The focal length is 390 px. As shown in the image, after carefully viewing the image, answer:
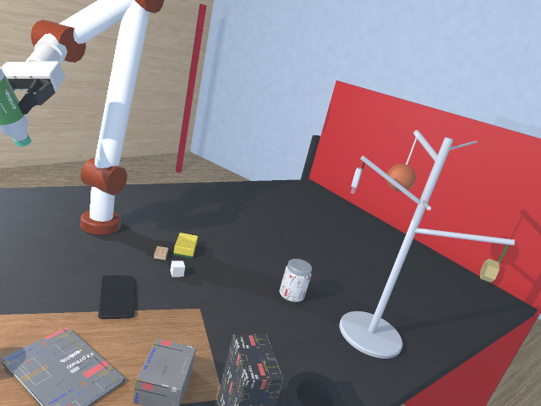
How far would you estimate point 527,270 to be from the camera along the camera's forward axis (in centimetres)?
134.5

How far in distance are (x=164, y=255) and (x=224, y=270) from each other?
17.2cm

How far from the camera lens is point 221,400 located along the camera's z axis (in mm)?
673

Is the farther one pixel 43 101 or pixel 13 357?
pixel 43 101

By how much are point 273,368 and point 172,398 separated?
0.194 metres

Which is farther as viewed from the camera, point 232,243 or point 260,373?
point 232,243

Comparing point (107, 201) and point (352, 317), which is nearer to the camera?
point (352, 317)

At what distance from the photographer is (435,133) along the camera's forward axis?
157.0 cm

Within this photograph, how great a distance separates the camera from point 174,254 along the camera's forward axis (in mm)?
1118

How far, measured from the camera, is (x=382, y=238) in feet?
5.240

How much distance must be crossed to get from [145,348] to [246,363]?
28.5 centimetres

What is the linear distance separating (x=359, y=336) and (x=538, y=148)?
91.0 cm

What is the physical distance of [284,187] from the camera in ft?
6.258

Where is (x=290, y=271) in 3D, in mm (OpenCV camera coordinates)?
(52, 179, 1019)

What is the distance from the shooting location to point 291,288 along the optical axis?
102.4cm

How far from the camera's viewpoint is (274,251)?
1.279m

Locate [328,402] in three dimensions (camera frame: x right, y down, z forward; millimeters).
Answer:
(110, 378, 740)
